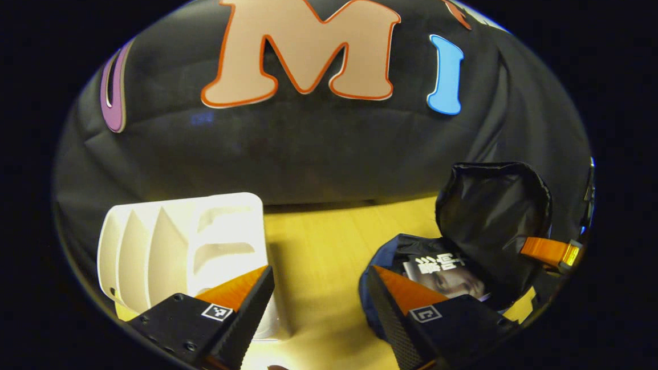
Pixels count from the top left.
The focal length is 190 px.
Compare the depth of point (416,110) and point (346,72); which is closer to the camera?
Answer:
Point (346,72)
How much further from the lens than point (446,192) is point (460,99)?
Answer:
Roughly 6.8 cm
what is distance of point (329,230) to the camera
Answer:
Roughly 43.3 cm
